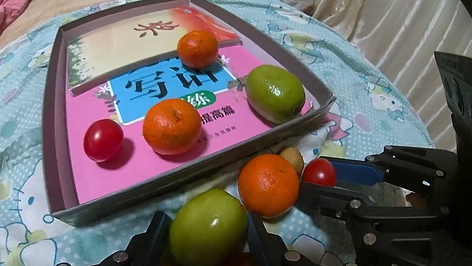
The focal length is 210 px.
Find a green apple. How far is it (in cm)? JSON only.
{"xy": [209, 225], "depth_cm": 10.0}
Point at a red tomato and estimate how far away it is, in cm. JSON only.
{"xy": [104, 136], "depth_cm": 11.8}
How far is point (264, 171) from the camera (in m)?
0.120
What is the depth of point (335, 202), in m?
0.108
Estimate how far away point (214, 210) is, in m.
0.103
